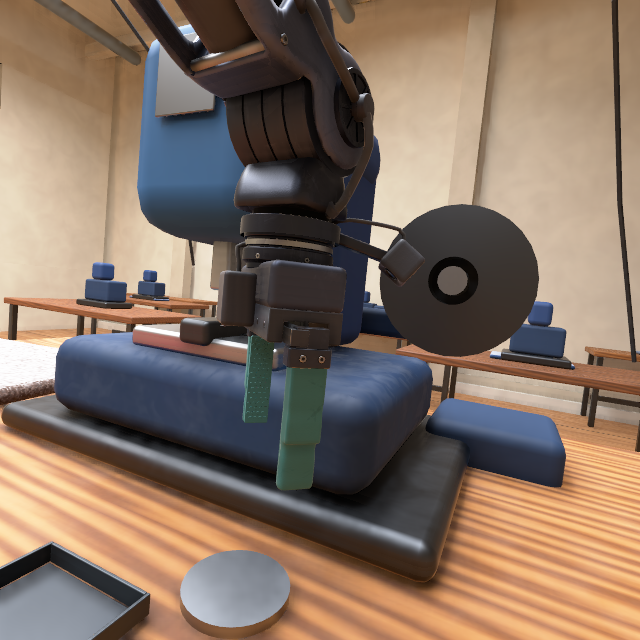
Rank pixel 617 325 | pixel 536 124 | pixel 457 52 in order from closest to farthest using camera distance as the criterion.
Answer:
pixel 617 325, pixel 536 124, pixel 457 52

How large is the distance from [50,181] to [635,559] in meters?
7.84

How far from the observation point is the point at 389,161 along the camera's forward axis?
17.148ft

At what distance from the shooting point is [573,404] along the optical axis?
432.8 cm

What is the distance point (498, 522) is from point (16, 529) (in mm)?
468

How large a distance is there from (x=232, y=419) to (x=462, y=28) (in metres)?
5.90

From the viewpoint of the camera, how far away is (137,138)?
7070 millimetres

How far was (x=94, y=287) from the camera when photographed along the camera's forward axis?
333.4 centimetres

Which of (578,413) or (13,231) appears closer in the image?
(578,413)

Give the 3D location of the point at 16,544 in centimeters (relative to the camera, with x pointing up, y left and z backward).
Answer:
(-18.5, 24.9, -33.9)

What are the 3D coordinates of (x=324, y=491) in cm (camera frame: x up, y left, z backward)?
(-16.9, -0.4, -40.7)

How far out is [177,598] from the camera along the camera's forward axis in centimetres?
29.8

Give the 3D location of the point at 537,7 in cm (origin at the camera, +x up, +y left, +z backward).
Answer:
(341.0, -237.3, -450.2)

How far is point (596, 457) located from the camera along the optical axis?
2.266ft

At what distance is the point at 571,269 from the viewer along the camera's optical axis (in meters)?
4.42

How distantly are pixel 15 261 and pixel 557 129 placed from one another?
7322mm

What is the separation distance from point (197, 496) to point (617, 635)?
0.37 m

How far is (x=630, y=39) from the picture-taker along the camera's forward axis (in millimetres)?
4161

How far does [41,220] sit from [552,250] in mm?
7090

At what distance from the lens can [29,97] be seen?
5.99 meters

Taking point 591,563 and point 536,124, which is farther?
point 536,124

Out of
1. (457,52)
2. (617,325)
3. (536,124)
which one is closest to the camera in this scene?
(617,325)

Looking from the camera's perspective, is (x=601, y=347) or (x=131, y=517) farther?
(x=601, y=347)
